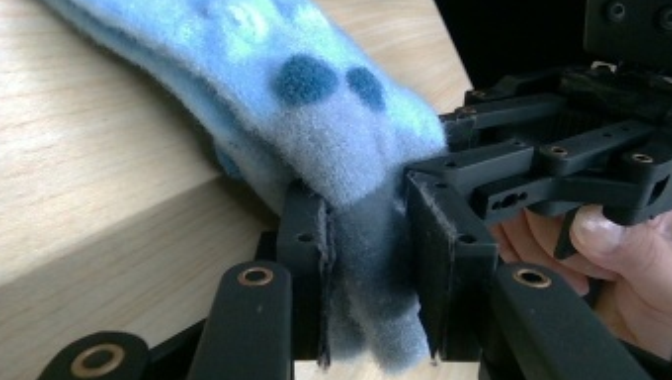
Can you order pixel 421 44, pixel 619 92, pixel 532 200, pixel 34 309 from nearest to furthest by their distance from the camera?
pixel 34 309 → pixel 532 200 → pixel 619 92 → pixel 421 44

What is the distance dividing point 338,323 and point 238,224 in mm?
38

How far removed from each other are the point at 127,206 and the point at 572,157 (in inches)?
4.61

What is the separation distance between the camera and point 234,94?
0.251 feet

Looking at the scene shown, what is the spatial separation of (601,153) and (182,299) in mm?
124

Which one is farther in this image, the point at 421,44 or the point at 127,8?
the point at 421,44

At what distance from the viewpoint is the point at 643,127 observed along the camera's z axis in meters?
0.14

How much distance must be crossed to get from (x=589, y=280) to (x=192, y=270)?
0.586 ft

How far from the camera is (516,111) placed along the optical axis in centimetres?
16.1

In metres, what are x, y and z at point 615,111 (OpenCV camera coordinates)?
(0.100, -0.028, 0.153)

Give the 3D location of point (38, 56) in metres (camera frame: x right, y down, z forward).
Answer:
(-0.058, -0.026, 0.081)

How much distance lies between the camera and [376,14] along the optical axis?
0.827 ft

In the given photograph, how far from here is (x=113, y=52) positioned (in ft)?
0.31

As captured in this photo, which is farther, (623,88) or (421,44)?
(421,44)

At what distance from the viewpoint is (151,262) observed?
8.7 cm

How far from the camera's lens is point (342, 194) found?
0.08 meters

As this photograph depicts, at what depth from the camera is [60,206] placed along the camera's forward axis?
76mm
